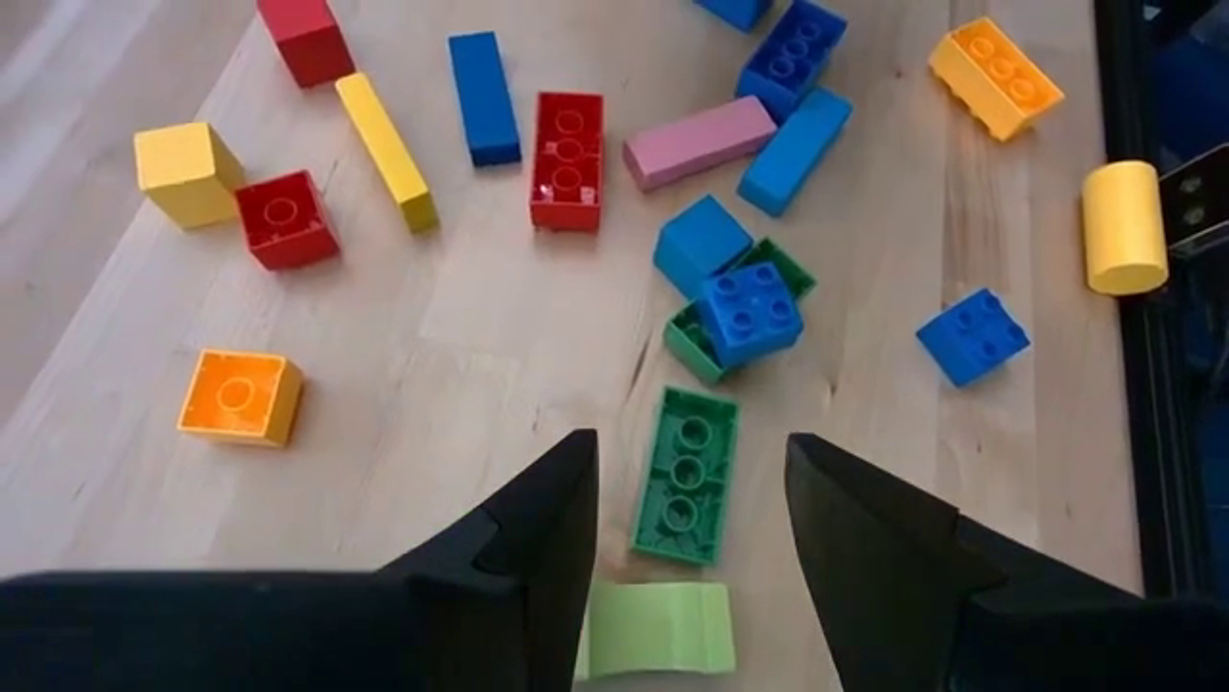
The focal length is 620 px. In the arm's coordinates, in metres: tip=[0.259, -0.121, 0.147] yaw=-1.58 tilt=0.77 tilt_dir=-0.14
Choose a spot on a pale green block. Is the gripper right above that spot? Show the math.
Pale green block: at (659, 629)
Where the gripper would land: (600, 553)
Error right in the picture ~ 0.021 m
Error up in the picture ~ -0.028 m
Picture right, in the arm's axes = (cos(yaw), sin(yaw)) = (cos(-1.58), sin(-1.58)) = (-0.009, -1.000)
Picture up, in the arm's axes = (-sin(yaw), cos(yaw)) = (1.000, -0.009)
Move = error right * picture right + error up * picture up = 0.021 * (-0.009, -1.000) + (-0.028) * (1.000, -0.009) = (-0.028, -0.021) m
New position = tip + move = (0.259, -0.121) + (-0.028, -0.021) = (0.231, -0.142) m
Length of the move = sqrt((-0.028)**2 + (-0.021)**2) = 0.035 m
Lined up (within 0.02 m)? 0.035 >= 0.02, so no
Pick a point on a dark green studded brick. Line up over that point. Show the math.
Dark green studded brick: at (686, 477)
Where the gripper would land: (600, 553)
Error right in the picture ~ 0.032 m
Error up in the picture ~ 0.026 m
Picture right, in the arm's axes = (cos(yaw), sin(yaw)) = (cos(-1.58), sin(-1.58)) = (-0.009, -1.000)
Picture up, in the arm's axes = (-sin(yaw), cos(yaw)) = (1.000, -0.009)
Move = error right * picture right + error up * picture up = 0.032 * (-0.009, -1.000) + 0.026 * (1.000, -0.009) = (0.026, -0.032) m
New position = tip + move = (0.259, -0.121) + (0.026, -0.032) = (0.285, -0.153) m
Length of the move = sqrt(0.026**2 + (-0.032)**2) = 0.041 m
Lined up already (within 0.02 m)? 0.041 >= 0.02, so no
